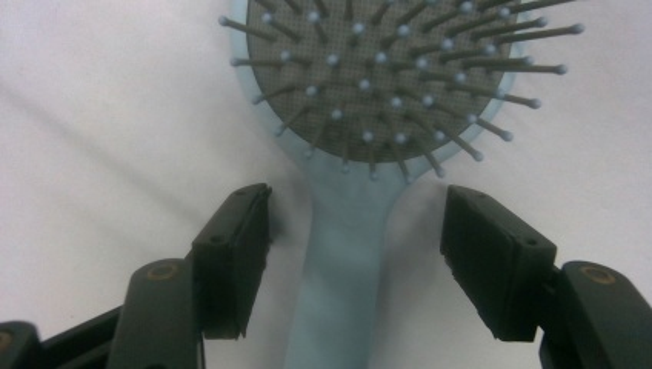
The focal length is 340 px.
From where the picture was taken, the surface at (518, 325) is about 2.7 inches away.
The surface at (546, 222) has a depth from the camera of 4.3 inches.
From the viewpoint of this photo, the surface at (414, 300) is 4.7 inches away.
